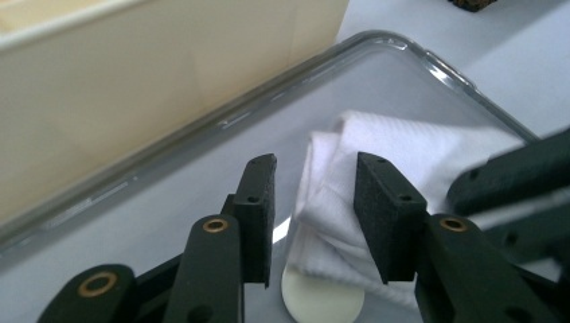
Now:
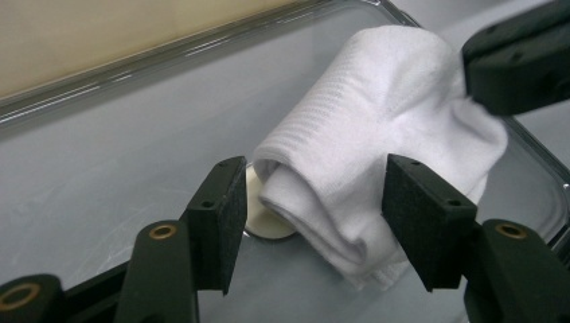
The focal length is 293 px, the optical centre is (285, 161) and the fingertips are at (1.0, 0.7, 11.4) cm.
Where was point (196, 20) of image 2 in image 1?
[224, 94]
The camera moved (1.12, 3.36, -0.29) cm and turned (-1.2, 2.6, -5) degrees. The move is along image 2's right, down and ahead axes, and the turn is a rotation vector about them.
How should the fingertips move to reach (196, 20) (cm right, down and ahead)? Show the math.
Same point in image 1: (224, 94)
Lens distortion: small
Corrected for the turn = (224, 94) rotated by (1.2, -2.6, 5) degrees = (216, 81)
Disparity in y = 81 - 20 = 61 px
Pixels from centre = 81 - 161 = -80 px
Depth = (focal length × move down - pixels from centre × move ahead) / disparity = (293 × 3.36 - (-80) × (-0.29)) / 61 = (984.48 - 23.2) / 61 = 961.28 / 61 = 15.8 cm
Right of the camera = (x - centre x) × depth / focal length = (196 - 285) × 15.8 / 293 = -4.8 cm
Down from the camera = (y - centre y) × depth / focal length = (20 - 161) × 15.8 / 293 = -7.6 cm
Offset = (right, down, depth) - fingertips = (-4.8, -7.6, 15.8) - (1.0, 0.7, 11.4) = (-5.8, -8.3, 4.4) cm
If I closed now, would that point be between the fingertips? no
